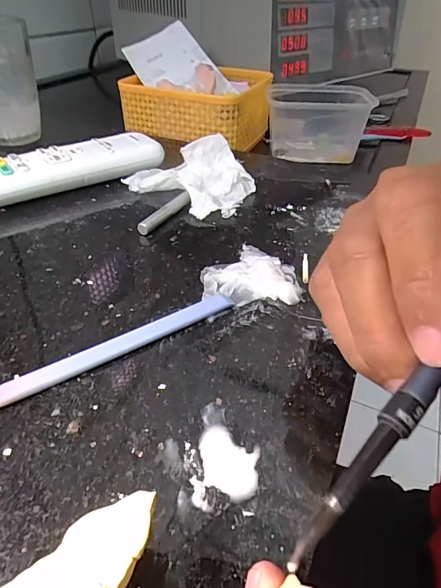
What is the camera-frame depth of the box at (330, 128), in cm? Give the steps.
Edge pixels: (269, 105), (378, 105)
Actual size across the line of sight ≈ 11.6 cm
Size in the image = 378 − 269 = 109 px
Focal length ≈ 390 px
Depth = focal length × actual size ÷ size in the image = 390 × 11.6 ÷ 109 = 41.5 cm
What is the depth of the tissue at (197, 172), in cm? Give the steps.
Edge pixels: (130, 190), (225, 138)
Actual size across the line of sight ≈ 8.1 cm
Size in the image = √((225 − 130)² + (190 − 138)²) = 108 px
Depth = focal length × actual size ÷ size in the image = 390 × 8.1 ÷ 108 = 29.2 cm
